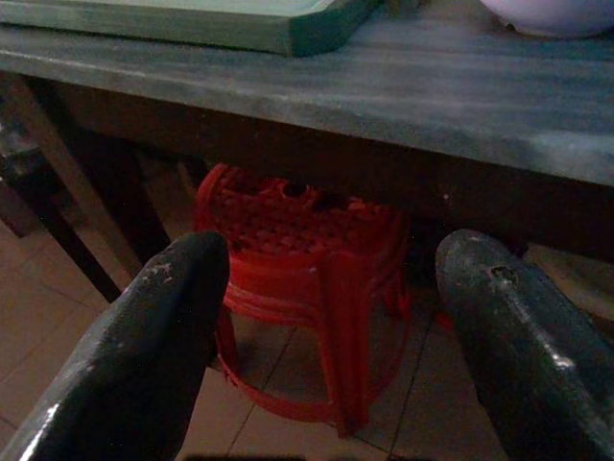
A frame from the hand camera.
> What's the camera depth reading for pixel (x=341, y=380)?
~62.1 centimeters.
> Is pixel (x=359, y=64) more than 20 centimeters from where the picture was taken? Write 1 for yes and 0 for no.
1
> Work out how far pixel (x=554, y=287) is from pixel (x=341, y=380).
~59.5 centimeters.
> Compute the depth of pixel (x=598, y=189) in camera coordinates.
~19.6 centimeters.
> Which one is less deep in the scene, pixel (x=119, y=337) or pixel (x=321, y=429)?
Pixel (x=119, y=337).
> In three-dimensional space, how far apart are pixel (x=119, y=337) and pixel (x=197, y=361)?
~2.1 centimeters.
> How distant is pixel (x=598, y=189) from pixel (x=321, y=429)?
~69.4 centimeters.
